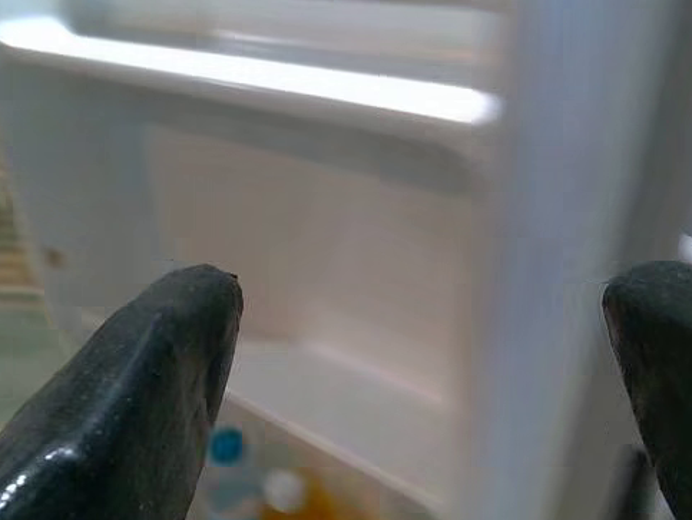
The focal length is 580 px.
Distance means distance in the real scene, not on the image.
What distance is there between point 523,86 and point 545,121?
13 millimetres

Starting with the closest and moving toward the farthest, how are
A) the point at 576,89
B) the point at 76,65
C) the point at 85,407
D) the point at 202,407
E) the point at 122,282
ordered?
the point at 85,407 < the point at 202,407 < the point at 576,89 < the point at 76,65 < the point at 122,282

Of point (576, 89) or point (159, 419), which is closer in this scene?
point (159, 419)

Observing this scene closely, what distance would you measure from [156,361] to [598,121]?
161mm

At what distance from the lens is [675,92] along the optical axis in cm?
16.8

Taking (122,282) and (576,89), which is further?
(122,282)

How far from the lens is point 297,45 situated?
0.27 meters

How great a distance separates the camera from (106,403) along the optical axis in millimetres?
62

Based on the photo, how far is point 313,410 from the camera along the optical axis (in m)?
0.38

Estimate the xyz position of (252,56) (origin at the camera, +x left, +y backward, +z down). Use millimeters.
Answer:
(46, -283, -99)

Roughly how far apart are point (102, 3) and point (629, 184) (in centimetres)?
30.7

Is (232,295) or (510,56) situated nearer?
(232,295)

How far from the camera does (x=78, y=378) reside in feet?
0.21

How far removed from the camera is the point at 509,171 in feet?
0.65

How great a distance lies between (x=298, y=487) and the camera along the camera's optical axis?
0.49 m

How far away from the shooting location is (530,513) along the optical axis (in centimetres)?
26.5

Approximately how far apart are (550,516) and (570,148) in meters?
0.17

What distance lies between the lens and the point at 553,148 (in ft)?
0.62

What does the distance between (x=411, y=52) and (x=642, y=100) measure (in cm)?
9.6

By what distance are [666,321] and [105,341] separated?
0.07 metres

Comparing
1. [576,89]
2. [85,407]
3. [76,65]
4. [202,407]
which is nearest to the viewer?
[85,407]

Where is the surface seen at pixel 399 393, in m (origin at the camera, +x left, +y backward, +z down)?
(-0.034, -0.382, 0.089)

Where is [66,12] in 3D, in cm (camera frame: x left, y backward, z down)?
(16.8, -35.1, -14.9)
